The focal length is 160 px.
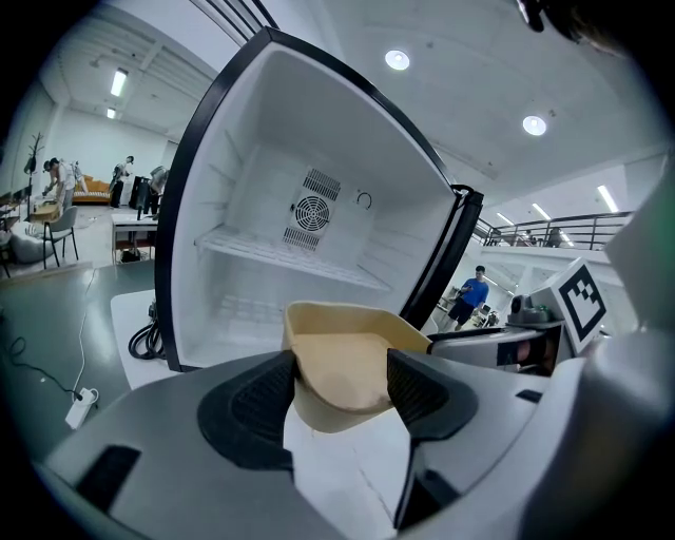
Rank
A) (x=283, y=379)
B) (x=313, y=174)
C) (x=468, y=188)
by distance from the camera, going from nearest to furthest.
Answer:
1. (x=283, y=379)
2. (x=468, y=188)
3. (x=313, y=174)

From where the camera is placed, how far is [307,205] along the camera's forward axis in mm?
340

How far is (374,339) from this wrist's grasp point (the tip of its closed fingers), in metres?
0.057

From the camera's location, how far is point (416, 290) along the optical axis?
0.308 metres

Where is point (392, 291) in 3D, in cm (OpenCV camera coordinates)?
(11.7, 4.4, 34.1)

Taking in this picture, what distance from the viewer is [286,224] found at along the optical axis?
349 millimetres

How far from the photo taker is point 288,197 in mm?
328

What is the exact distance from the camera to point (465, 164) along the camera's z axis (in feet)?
12.479

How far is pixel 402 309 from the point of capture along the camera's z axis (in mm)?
321

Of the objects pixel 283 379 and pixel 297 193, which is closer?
pixel 283 379

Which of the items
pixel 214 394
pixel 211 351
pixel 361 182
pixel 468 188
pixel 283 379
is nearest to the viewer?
pixel 214 394

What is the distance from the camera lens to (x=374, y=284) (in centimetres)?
32.0

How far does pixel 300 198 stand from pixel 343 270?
0.188m

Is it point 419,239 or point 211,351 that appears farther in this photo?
point 419,239

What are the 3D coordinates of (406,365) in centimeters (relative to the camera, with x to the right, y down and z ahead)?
(3.5, 4.9, 7.2)

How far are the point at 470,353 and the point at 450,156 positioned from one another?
6.450m

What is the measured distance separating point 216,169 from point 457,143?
5.959 m

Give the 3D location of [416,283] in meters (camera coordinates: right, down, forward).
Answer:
(0.155, 0.024, 0.306)

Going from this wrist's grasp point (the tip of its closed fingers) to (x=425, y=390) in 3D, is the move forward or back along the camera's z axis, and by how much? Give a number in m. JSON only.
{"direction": "back", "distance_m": 0.055}

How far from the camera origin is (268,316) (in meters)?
0.343

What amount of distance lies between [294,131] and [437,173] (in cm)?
27.1

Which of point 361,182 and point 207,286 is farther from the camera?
point 361,182

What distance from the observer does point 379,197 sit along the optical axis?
1.380 ft

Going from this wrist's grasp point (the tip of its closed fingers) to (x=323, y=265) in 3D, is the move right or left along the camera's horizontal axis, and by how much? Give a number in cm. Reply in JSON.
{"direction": "left", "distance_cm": 4.0}

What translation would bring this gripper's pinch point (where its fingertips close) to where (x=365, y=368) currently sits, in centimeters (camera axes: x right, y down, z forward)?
(1.5, 3.3, 1.8)

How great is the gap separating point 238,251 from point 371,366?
200 millimetres

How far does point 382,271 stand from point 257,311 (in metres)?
0.310
